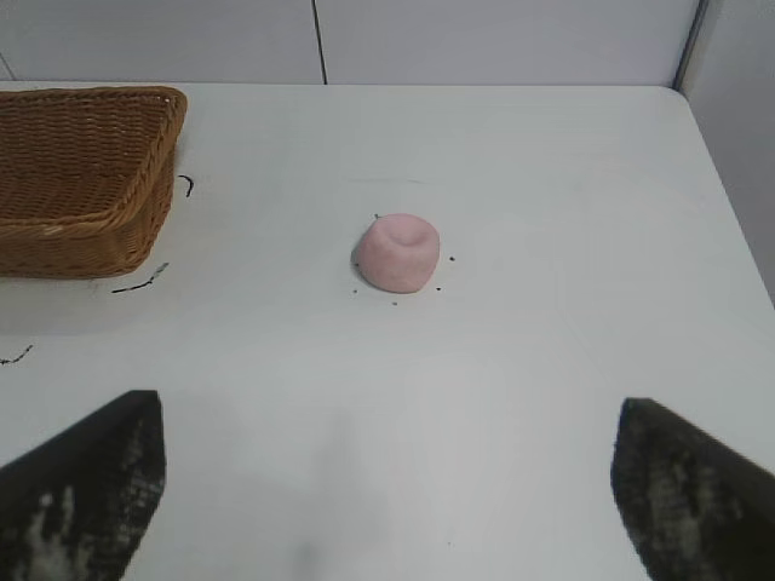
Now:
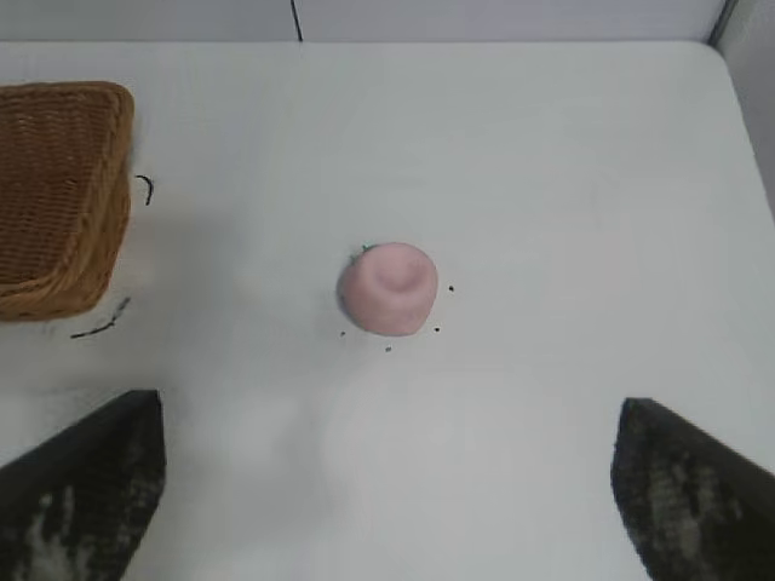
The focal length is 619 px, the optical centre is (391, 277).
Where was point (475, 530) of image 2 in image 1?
[472, 440]
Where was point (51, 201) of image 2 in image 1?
[104, 189]
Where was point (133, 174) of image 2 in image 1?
[177, 174]
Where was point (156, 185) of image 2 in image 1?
[196, 183]
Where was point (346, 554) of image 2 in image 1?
[354, 457]
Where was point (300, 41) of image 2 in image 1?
[325, 84]
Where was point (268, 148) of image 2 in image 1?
[294, 158]
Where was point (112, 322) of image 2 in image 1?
[150, 281]
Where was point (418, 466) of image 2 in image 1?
[421, 390]
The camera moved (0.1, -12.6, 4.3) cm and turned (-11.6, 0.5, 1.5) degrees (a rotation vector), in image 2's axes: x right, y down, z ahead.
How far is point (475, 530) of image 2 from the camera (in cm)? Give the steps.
Match in image 1: (472, 440)
Lens distortion: small
With the camera's turn undone = (472, 440) rotated by (11.6, -0.5, -1.5) degrees = (467, 309)
Shift in y = 309 - 530 = -221 px
Pixels from centre = 309 - 277 = 32 px
Depth = (focal length * move down - pixels from centre * move ahead) / shift = (619 * (-12.6) - 32 * 4.3) / (-221) = (-7799.4 - 137.6) / (-221) = -7937 / (-221) = 35.9 cm
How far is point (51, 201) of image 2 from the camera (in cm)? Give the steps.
Match in image 1: (104, 189)
Lens distortion: small
With the camera's turn undone = (104, 189) rotated by (11.6, -0.5, -1.5) degrees = (79, 63)
Shift in y = 63 - 201 = -138 px
Pixels from centre = 63 - 277 = -214 px
Depth = (focal length * move down - pixels from centre * move ahead) / shift = (619 * (-12.6) - (-214) * 4.3) / (-138) = (-7799.4 - (-920.2)) / (-138) = -6879.2 / (-138) = 49.8 cm
